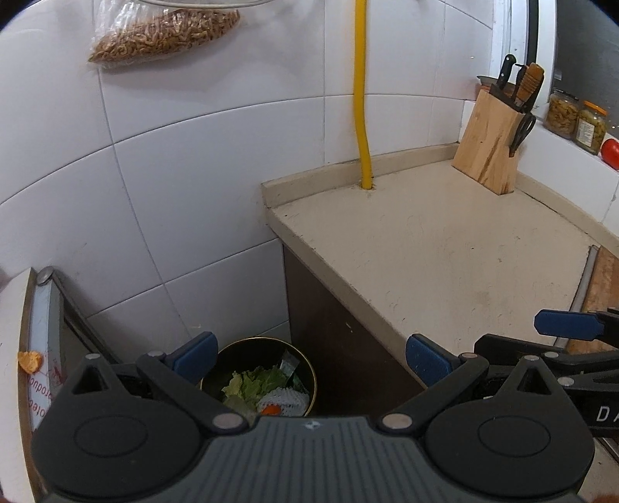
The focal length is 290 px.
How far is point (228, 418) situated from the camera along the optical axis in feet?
0.20

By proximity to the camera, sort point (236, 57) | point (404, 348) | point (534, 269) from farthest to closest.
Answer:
1. point (534, 269)
2. point (236, 57)
3. point (404, 348)

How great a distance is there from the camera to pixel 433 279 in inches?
12.90

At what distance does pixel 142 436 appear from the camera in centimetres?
4.8

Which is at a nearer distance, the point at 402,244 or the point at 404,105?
the point at 402,244

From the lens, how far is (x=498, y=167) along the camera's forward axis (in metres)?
0.49

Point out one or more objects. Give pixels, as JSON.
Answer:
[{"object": "orange scrap", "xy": [30, 362]}]

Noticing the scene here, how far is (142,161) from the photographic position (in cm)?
31.6

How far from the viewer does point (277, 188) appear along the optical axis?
1.460 feet

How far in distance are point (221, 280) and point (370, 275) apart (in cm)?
28.2

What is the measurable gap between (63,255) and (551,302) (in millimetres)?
686

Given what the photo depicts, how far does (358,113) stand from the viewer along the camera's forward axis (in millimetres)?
439

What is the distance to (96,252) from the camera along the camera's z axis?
0.34m

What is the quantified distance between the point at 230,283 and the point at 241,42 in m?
0.40

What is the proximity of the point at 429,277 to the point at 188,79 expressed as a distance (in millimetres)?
392

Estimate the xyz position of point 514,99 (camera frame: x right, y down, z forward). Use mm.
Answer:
(391, -324, 383)

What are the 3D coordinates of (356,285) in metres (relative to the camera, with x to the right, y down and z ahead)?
(0.050, 0.020, 0.324)

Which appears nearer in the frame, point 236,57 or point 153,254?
point 236,57
